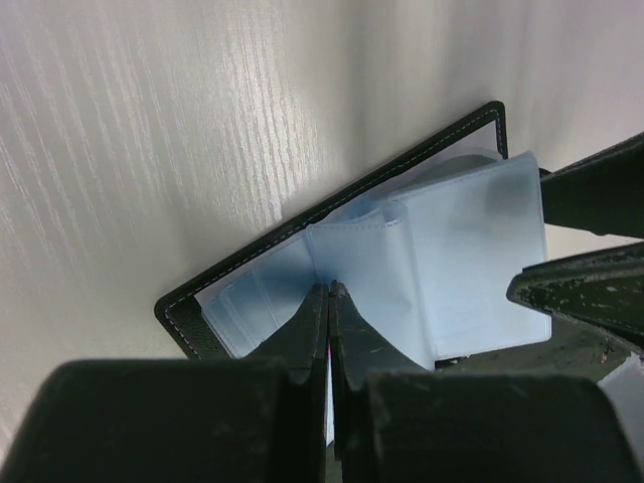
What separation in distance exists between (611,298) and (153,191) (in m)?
0.132

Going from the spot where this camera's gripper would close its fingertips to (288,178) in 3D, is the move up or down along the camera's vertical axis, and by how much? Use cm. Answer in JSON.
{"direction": "up", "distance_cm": 4.1}

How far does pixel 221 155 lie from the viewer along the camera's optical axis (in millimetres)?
119

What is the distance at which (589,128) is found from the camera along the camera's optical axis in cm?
21.1

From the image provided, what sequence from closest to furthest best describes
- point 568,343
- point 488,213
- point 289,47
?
point 289,47 → point 488,213 → point 568,343

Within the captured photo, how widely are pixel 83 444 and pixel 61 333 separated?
103 millimetres

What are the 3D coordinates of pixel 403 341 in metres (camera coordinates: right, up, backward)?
(0.030, -0.039, -0.155)

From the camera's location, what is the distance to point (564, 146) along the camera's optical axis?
203mm

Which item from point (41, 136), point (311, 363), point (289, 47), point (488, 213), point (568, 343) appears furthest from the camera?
point (568, 343)

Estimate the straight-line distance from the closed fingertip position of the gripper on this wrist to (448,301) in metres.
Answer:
0.049

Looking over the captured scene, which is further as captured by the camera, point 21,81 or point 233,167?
point 233,167

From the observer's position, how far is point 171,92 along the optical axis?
10.6 cm

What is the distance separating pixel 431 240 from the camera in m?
0.145

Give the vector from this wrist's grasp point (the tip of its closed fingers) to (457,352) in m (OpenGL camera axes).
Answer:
(0.056, -0.030, -0.023)

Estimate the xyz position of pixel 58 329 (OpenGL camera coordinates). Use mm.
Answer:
(-78, -25, -113)

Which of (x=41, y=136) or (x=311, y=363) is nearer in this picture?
(x=311, y=363)

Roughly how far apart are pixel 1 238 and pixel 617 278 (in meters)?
0.159

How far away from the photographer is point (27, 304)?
107mm

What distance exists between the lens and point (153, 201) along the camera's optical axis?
11.4 centimetres

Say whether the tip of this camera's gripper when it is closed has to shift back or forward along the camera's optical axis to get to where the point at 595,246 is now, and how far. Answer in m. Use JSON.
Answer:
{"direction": "forward", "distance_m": 0.111}

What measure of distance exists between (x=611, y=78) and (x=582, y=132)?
0.031 metres

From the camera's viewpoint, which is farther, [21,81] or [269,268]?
[269,268]

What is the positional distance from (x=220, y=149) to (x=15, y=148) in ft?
0.164

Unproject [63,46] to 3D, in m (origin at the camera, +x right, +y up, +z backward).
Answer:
(-0.062, 0.046, -0.092)

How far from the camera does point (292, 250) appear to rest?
138mm

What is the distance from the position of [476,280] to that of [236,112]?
4.20 inches

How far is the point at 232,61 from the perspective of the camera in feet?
0.366
